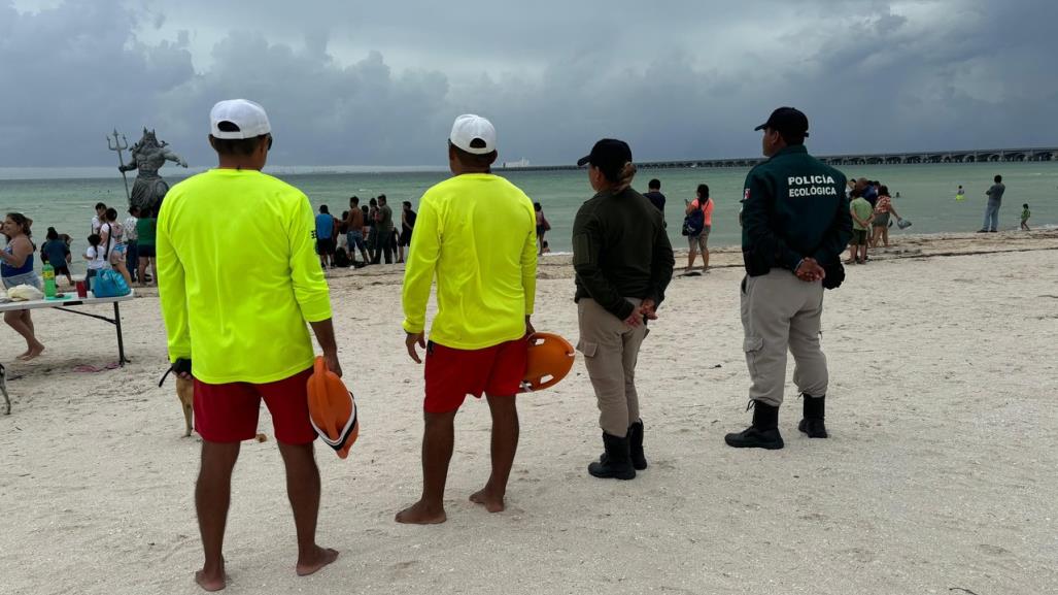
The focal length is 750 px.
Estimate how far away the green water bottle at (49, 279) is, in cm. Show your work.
Edge pixels: (48, 264), (50, 298)
Real span: about 35.5 cm
Apparent span = sqrt((50 - 48)^2 + (298 - 264)^2) = 34 px
Distance = focal length * real span / apparent span = 750 * 35.5 / 34 = 783.1 cm
